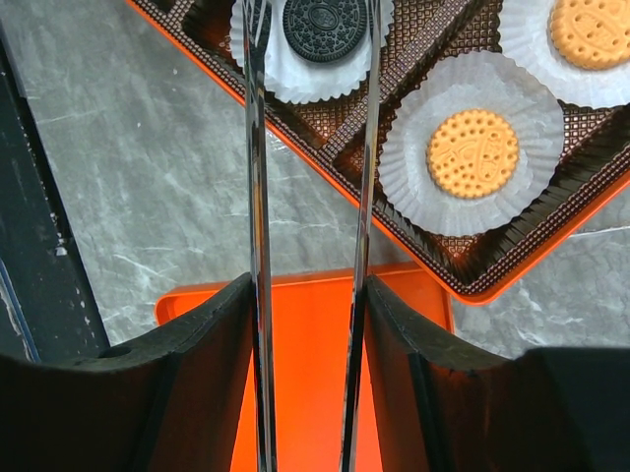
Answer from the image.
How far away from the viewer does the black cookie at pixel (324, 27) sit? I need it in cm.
21.1

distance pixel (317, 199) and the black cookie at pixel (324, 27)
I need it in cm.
9.9

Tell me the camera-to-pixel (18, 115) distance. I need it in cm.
27.6

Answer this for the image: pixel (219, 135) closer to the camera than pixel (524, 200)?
No.

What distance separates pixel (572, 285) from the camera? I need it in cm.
23.0

